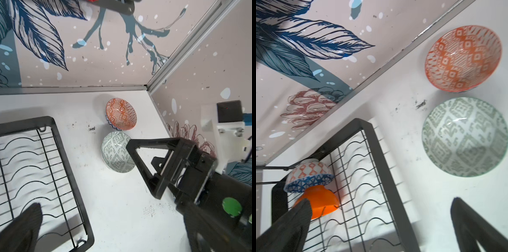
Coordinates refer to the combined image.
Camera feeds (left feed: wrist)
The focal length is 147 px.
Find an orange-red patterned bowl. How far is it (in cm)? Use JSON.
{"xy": [121, 113], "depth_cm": 54.5}
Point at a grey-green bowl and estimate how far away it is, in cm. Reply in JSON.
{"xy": [116, 151], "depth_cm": 47.5}
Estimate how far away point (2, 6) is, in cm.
29.9
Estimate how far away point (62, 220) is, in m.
0.34
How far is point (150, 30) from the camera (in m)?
0.48
